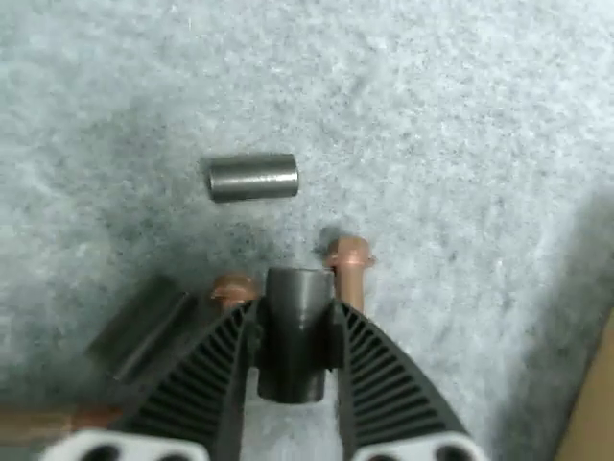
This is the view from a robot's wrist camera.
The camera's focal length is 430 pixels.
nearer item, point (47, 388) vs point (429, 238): point (47, 388)
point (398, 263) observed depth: 177 millimetres
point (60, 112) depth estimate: 179 millimetres
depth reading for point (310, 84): 209 millimetres
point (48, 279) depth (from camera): 152 millimetres
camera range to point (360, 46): 226 millimetres
